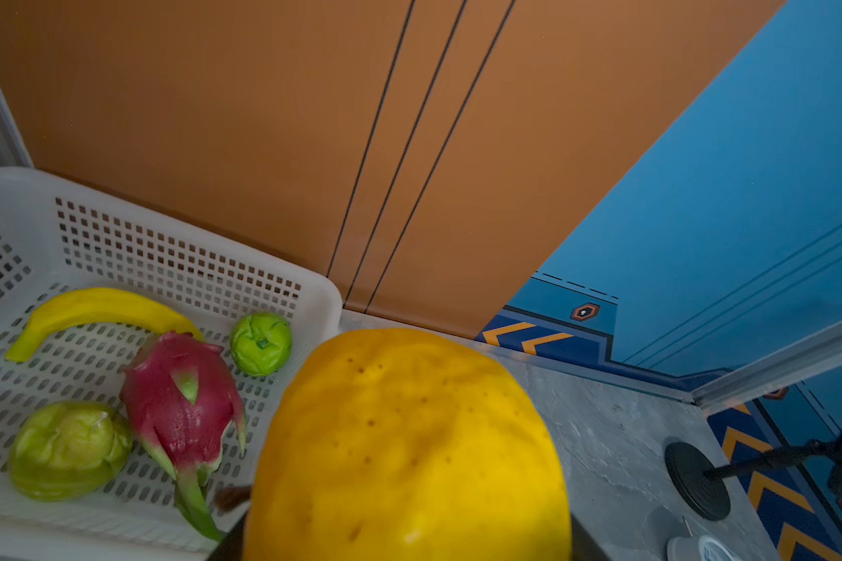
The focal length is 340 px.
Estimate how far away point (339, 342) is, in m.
0.077
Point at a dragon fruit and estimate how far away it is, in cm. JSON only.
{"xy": [181, 396], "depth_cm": 28.5}
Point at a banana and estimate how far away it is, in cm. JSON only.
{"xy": [87, 306], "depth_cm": 34.4}
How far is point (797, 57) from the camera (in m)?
0.300
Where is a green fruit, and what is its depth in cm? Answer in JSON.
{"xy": [262, 331], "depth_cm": 36.1}
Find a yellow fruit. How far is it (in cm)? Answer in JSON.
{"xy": [410, 495], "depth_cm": 5.4}
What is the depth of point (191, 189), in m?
0.385
